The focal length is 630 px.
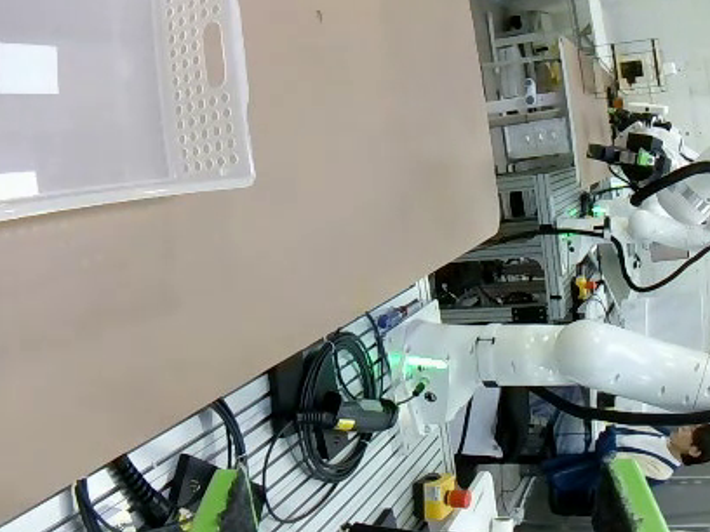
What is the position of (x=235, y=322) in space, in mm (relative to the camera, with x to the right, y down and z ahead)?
(-119, 56, 621)

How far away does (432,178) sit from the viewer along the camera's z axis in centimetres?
113.9

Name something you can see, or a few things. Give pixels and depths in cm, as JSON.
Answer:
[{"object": "basket", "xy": [26, 47], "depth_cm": 39.1}]

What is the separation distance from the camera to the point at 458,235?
1.21 metres

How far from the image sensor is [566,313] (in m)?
2.63

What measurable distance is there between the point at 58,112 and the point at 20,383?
19.4 centimetres

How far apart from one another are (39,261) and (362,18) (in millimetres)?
677

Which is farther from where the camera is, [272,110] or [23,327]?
[272,110]

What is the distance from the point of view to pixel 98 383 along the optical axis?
0.45 metres

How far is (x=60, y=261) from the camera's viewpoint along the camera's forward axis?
42.5 centimetres

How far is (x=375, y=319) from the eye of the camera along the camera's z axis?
3.542ft

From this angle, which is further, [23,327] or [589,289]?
[589,289]

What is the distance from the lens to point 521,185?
2.72 m

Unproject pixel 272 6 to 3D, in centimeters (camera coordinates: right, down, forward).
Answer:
(-10.1, -30.8, 70.4)

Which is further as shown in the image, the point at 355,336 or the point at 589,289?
the point at 589,289

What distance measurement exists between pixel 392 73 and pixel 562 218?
71.50 inches

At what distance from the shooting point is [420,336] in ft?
3.76

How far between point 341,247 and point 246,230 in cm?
19.6
